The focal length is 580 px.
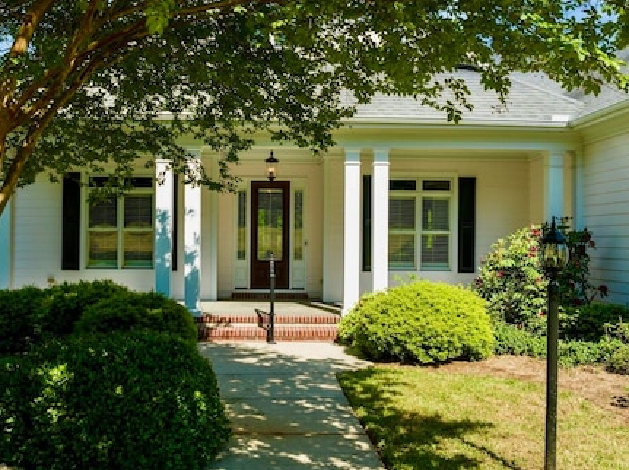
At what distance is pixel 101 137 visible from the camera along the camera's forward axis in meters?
6.11

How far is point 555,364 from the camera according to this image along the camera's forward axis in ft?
12.9

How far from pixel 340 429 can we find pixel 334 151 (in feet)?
21.5

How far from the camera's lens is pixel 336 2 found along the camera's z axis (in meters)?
3.74

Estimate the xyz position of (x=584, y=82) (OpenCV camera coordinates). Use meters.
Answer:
(1.81, -1.03, 4.06)

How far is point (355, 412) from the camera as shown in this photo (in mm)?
5582

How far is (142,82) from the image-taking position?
551 cm

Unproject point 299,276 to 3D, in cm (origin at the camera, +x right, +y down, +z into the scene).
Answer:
(-31, 85, 1177)

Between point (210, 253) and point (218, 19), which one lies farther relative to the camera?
point (210, 253)

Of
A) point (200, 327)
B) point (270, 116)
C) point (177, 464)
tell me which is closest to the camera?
point (177, 464)

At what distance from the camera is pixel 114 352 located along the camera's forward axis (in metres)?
3.94

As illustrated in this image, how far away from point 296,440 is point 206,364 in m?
1.03

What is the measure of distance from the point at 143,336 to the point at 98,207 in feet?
24.1

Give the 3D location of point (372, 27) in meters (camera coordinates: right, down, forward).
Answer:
(0.41, -1.50, 4.25)

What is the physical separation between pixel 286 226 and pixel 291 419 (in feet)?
22.1

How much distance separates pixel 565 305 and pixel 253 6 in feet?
22.3

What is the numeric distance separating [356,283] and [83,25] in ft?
22.3

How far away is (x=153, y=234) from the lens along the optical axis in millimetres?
10957

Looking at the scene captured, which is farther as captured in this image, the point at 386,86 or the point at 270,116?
the point at 270,116

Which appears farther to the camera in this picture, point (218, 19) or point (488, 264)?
point (488, 264)

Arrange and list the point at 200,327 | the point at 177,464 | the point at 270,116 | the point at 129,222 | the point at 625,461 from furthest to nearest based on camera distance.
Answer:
the point at 129,222 > the point at 200,327 > the point at 270,116 > the point at 625,461 > the point at 177,464

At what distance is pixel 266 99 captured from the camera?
5574 mm

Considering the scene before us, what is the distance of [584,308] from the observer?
881 cm
